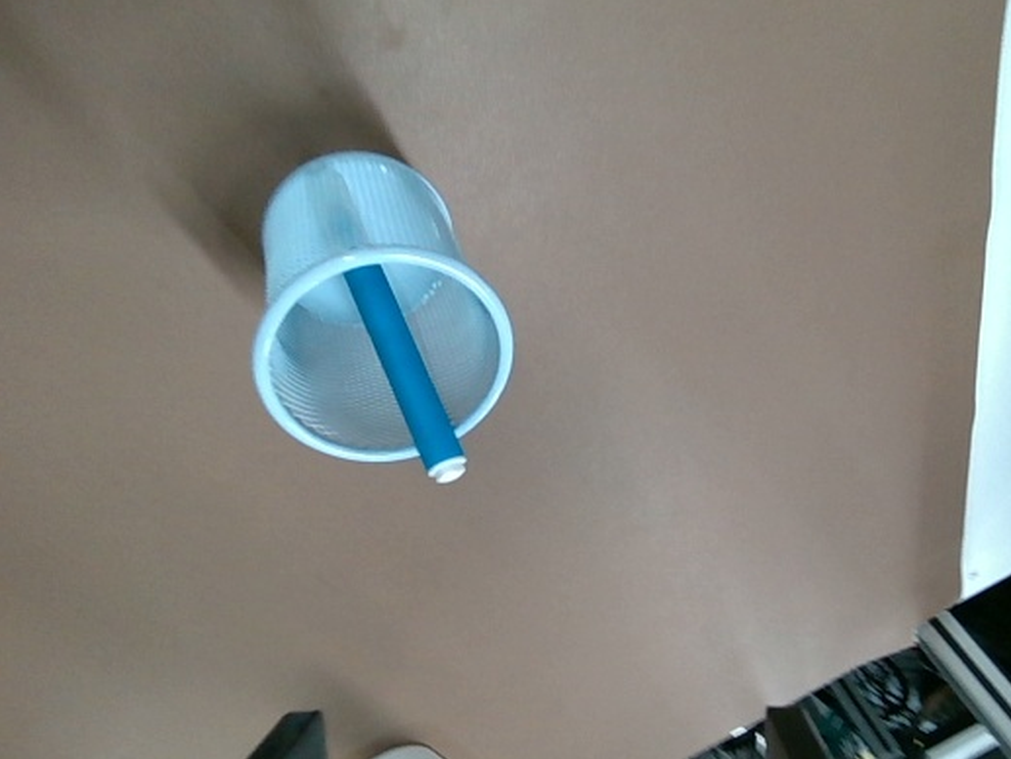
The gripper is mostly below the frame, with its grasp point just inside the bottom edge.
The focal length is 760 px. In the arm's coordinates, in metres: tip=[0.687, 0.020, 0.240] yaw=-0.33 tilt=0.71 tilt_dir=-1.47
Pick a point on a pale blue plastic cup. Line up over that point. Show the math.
Pale blue plastic cup: at (302, 251)
Going straight down, the gripper lands at: (402, 309)
Offset right in the picture ≈ -0.029 m
Offset up in the picture ≈ 0.031 m
Picture right, in the arm's axes = (cos(yaw), sin(yaw)) = (cos(-0.33), sin(-0.33)) = (0.946, -0.324)
Picture up, in the arm's axes = (-sin(yaw), cos(yaw)) = (0.324, 0.946)
Move = offset right * picture right + offset up * picture up = -0.029 * (0.946, -0.324) + 0.031 * (0.324, 0.946) = (-0.017, 0.039) m
Goal = tip + move = (0.687, 0.020) + (-0.017, 0.039) = (0.670, 0.059) m
Length of the move = sqrt((-0.017)^2 + 0.039^2) = 0.043 m
Already lined up (within 0.02 m)? 0.043 >= 0.02, so no
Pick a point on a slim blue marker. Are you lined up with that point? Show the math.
Slim blue marker: at (401, 370)
Going straight down, the gripper lands at: (402, 309)
Offset right in the picture ≈ -0.006 m
Offset up in the picture ≈ -0.014 m
Picture right, in the arm's axes = (cos(yaw), sin(yaw)) = (cos(-0.33), sin(-0.33)) = (0.946, -0.324)
Picture up, in the arm's axes = (-sin(yaw), cos(yaw)) = (0.324, 0.946)
Move = offset right * picture right + offset up * picture up = -0.006 * (0.946, -0.324) + (-0.014) * (0.324, 0.946) = (-0.010, -0.011) m
Goal = tip + move = (0.687, 0.020) + (-0.010, -0.011) = (0.677, 0.009) m
Length of the move = sqrt((-0.010)^2 + (-0.011)^2) = 0.015 m
Lined up (within 0.02 m)? 0.015 < 0.02, so yes
